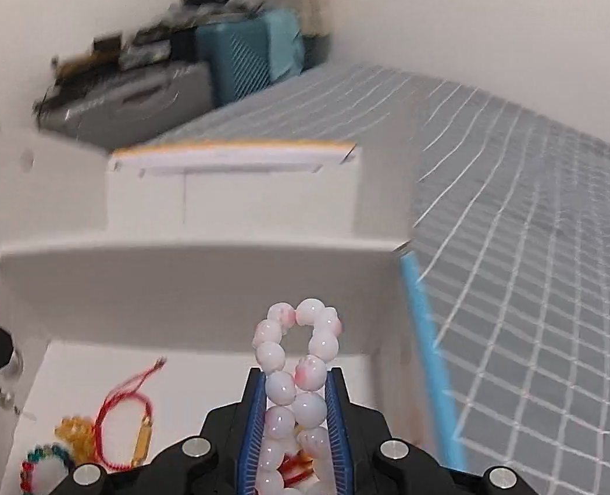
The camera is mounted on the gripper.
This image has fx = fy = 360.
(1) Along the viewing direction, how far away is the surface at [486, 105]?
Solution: Maybe 35.3 in.
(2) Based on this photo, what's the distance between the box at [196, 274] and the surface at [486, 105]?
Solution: About 39.2 in, straight-line.
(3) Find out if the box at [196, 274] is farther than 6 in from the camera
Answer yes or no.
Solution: yes
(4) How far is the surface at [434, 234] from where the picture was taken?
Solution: It's roughly 18.3 in from the lens.
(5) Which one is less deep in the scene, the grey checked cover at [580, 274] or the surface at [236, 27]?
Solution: I'd say the grey checked cover at [580, 274].
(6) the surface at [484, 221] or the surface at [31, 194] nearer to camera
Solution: the surface at [31, 194]
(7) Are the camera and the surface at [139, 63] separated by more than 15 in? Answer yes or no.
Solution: yes
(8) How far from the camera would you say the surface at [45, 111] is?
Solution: The camera is 26.0 in from the surface at [45, 111].
